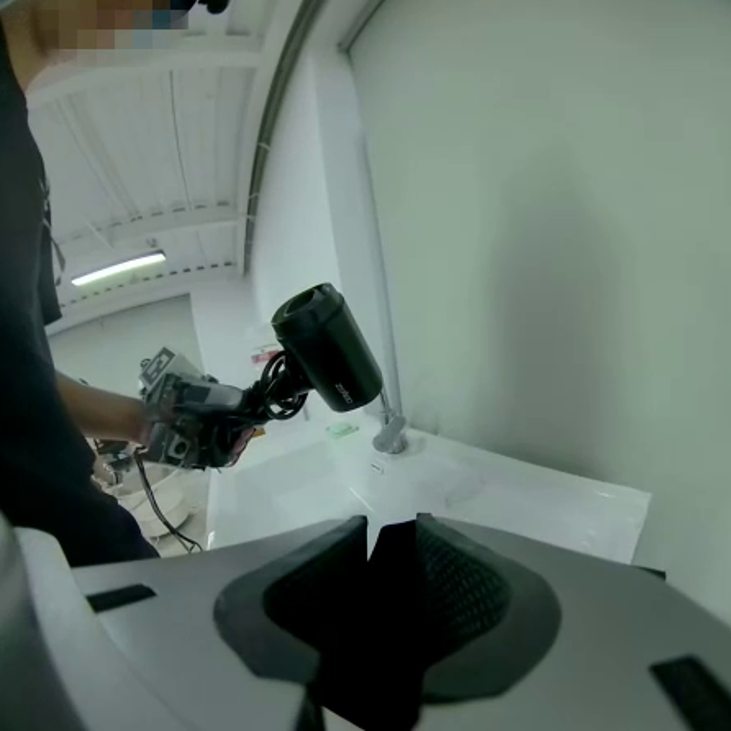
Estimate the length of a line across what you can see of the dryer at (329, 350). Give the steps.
Actual span ≈ 7.7 cm
Opposite edges: (296, 367), (361, 334)
Span in the image = sqrt((361 - 296)^2 + (367 - 334)^2) = 73 px
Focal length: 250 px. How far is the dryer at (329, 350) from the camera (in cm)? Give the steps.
Depth = focal length * actual span / span in the image = 250 * 7.7 / 73 = 26.4 cm
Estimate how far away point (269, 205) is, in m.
1.45
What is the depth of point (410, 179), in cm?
58.0
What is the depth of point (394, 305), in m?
0.80
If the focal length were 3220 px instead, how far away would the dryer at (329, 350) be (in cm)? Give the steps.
Depth = focal length * actual span / span in the image = 3220 * 7.7 / 73 = 339.6 cm
